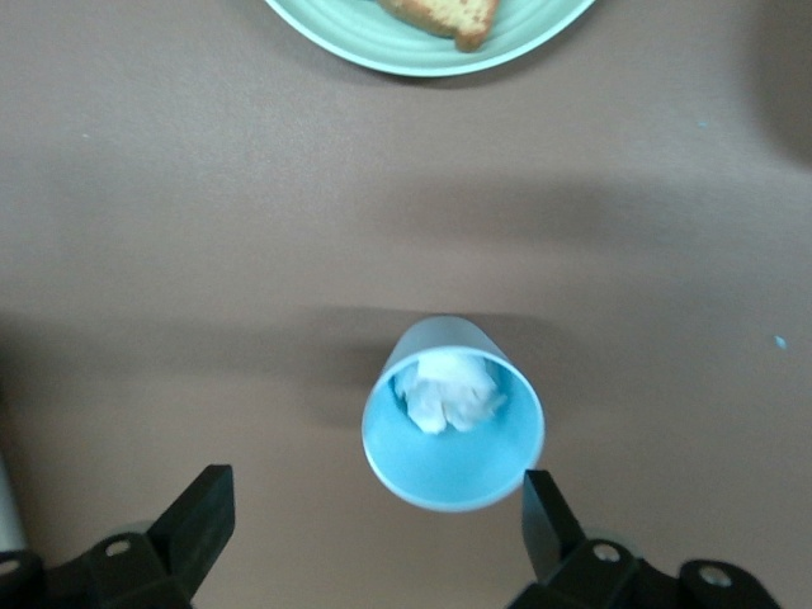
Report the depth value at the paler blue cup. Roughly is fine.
~240 mm
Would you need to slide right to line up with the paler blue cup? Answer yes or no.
yes
